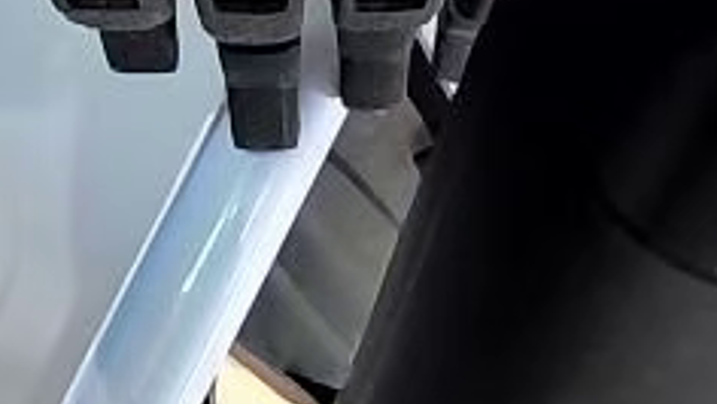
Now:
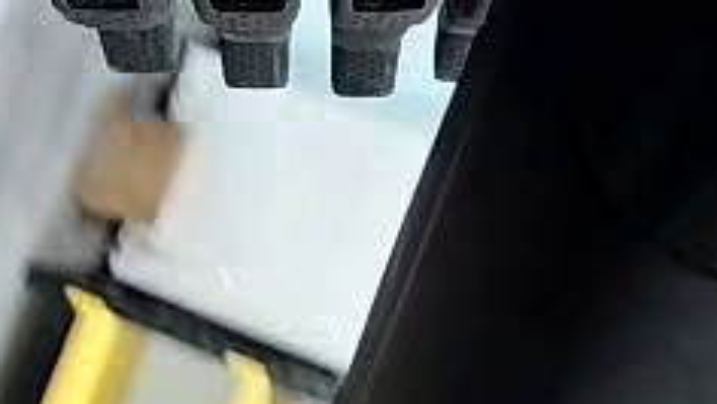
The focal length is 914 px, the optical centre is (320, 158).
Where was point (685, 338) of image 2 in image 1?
on the gripper
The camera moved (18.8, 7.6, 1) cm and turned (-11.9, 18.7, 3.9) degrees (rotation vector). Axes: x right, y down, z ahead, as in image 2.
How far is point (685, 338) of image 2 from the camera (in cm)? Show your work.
Match in image 1: it moves with the camera, so can't triangulate
Depth ≈ 5.8 cm
